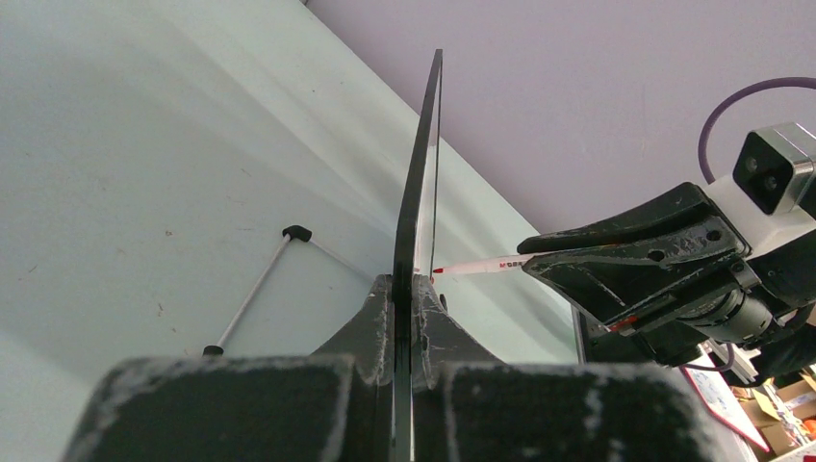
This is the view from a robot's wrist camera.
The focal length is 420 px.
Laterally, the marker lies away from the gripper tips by six centimetres right.
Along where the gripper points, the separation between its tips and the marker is eight centimetres.
